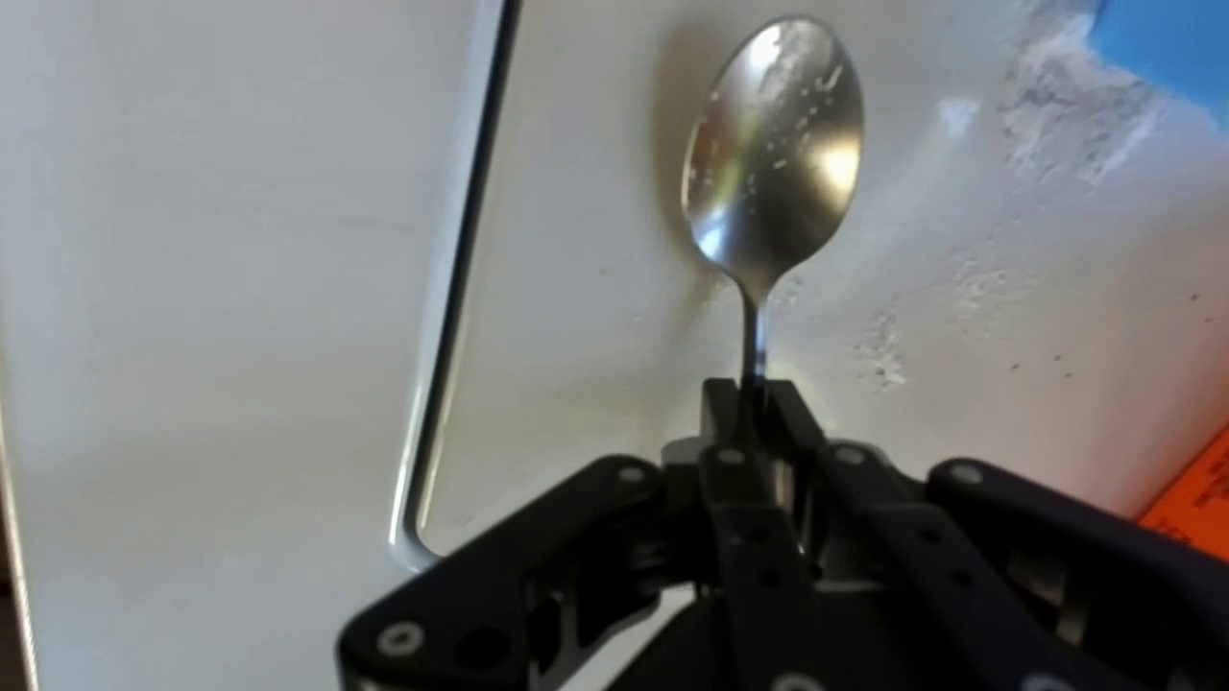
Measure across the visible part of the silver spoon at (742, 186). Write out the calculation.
Actual size ≈ 3.6 cm
Edge pixels: (685, 160), (836, 231)
Apparent size = √((836 − 685)² + (231 − 160)²) = 167 px
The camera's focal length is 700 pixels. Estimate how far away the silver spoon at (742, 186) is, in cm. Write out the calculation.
Distance = focal length × actual size / apparent size = 700 × 3.6 / 167 = 15.1 cm
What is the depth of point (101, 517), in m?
0.16
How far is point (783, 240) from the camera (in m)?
0.15
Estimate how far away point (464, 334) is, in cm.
16.0
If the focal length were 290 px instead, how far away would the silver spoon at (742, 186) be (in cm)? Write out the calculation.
Distance = focal length × actual size / apparent size = 290 × 3.6 / 167 = 6.3 cm
